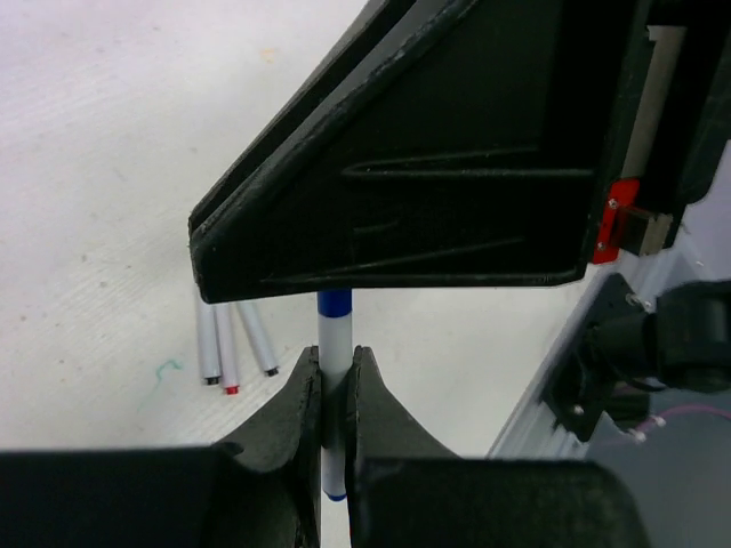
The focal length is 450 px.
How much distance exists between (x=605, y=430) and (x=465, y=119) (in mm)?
473

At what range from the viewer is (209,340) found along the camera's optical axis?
0.930 feet

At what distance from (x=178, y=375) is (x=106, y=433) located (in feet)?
0.157

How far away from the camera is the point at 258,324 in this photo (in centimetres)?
30.0

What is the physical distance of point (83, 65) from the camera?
28.2 centimetres

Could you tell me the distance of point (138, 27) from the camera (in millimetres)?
306

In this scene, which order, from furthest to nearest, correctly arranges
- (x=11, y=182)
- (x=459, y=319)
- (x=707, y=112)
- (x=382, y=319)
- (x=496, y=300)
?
(x=496, y=300)
(x=459, y=319)
(x=382, y=319)
(x=11, y=182)
(x=707, y=112)

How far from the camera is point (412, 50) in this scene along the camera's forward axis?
0.073 meters

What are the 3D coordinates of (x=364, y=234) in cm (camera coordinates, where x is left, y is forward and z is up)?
(0.2, 8.8, 0.8)

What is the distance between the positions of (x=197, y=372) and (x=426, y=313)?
187 millimetres

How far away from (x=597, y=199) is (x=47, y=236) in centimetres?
28.6

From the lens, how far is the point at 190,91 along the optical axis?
314mm

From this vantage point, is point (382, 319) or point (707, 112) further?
point (382, 319)

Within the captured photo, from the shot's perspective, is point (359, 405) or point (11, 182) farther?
point (11, 182)

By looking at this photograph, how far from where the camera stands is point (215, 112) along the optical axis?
0.321 meters

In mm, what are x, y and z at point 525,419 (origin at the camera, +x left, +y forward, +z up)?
(-141, 407, -130)

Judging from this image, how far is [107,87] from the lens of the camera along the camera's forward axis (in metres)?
0.287

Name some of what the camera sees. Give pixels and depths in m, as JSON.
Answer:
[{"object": "pen", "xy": [335, 348], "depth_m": 0.111}, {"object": "blue cap", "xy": [335, 301], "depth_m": 0.104}]
